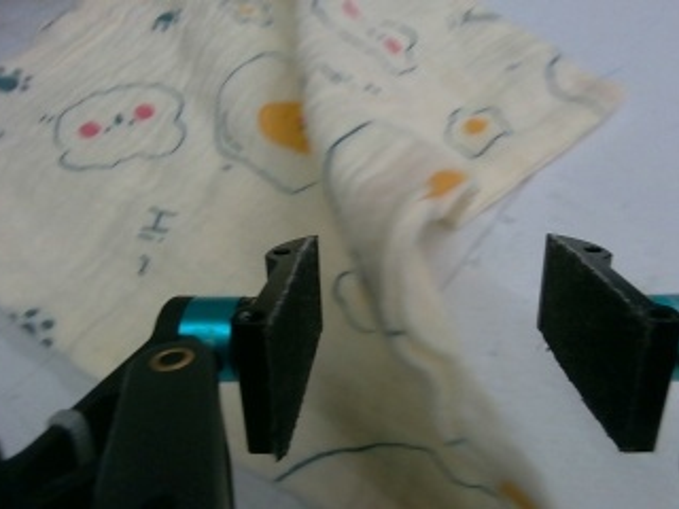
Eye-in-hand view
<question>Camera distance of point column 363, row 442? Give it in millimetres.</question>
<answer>100 mm</answer>
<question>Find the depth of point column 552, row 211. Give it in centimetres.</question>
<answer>16 cm</answer>
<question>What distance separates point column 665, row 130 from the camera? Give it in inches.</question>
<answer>7 in</answer>
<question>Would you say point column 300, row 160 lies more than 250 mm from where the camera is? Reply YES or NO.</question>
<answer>NO</answer>
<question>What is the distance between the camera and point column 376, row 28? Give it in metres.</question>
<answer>0.22 m</answer>
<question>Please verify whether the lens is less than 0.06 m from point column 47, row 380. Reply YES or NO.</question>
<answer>NO</answer>
